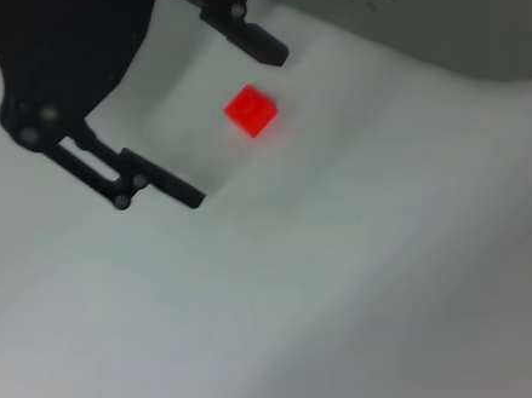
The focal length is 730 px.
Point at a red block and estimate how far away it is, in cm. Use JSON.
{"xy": [250, 113], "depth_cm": 30.7}
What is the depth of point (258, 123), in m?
0.308
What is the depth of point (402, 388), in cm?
25.2
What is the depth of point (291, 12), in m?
0.326
